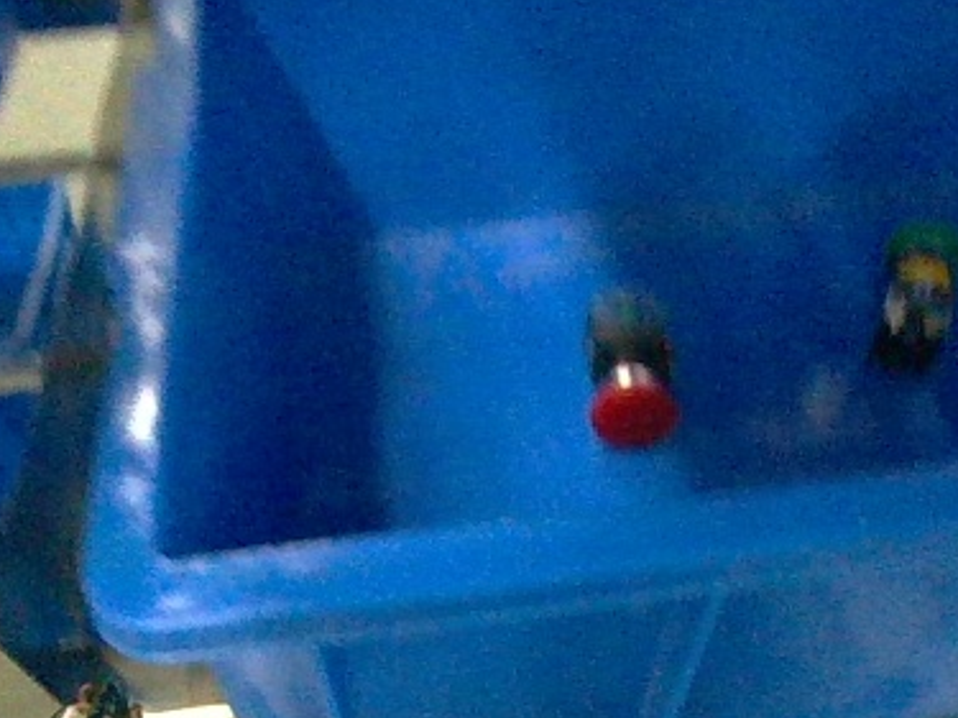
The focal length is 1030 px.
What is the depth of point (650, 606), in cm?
25.6
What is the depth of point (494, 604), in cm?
23.0
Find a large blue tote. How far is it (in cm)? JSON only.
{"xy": [402, 614], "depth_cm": 22.8}
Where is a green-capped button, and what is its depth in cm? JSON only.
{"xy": [915, 287], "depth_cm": 48.4}
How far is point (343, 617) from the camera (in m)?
0.227
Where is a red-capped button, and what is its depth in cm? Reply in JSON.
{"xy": [629, 392], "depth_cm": 45.4}
